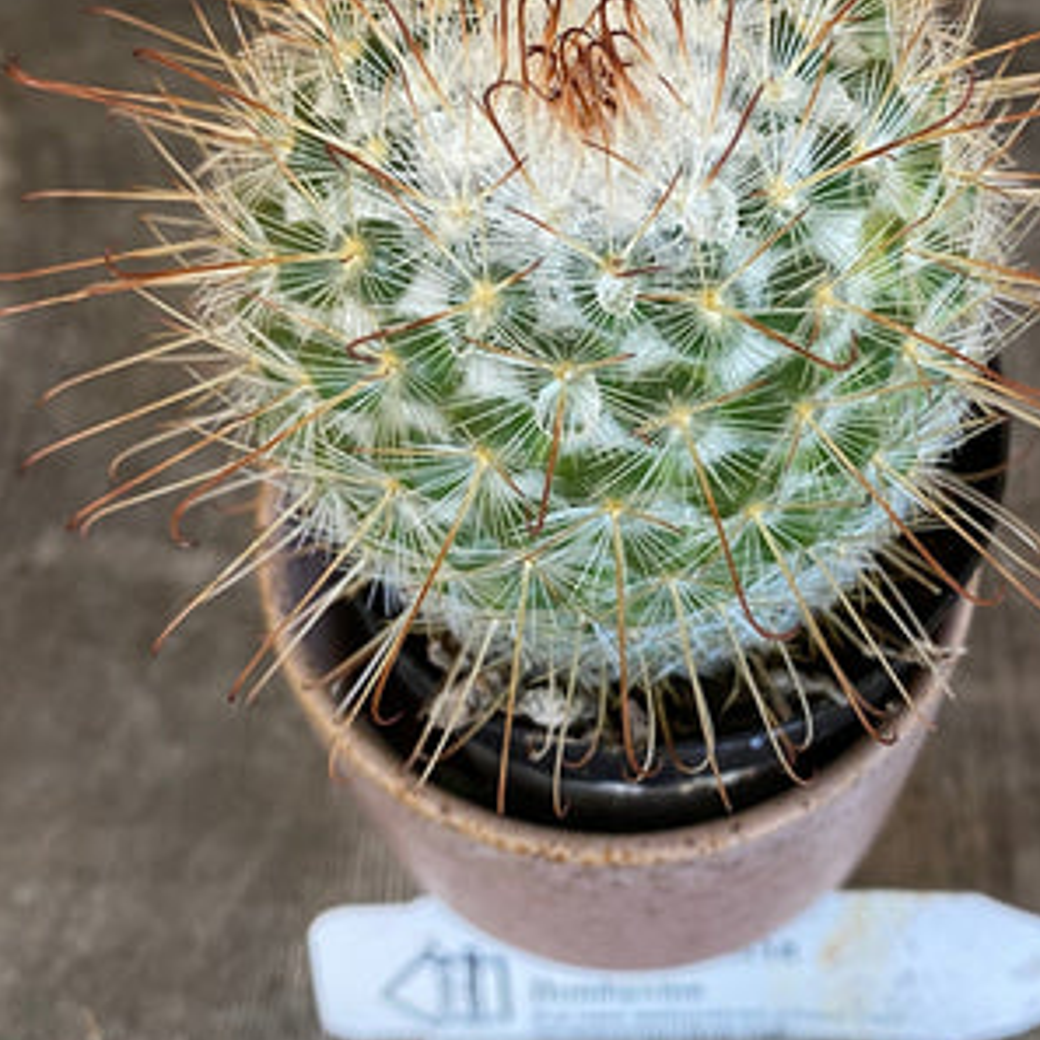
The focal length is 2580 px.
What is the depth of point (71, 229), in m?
0.363
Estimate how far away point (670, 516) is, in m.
0.226
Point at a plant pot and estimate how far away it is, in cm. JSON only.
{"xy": [649, 831], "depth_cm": 25.5}
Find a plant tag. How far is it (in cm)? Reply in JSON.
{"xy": [730, 996], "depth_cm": 29.5}
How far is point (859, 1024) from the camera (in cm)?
29.5
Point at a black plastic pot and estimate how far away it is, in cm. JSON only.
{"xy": [726, 695], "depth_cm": 26.0}
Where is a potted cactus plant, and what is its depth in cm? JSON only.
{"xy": [600, 341], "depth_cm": 21.9}
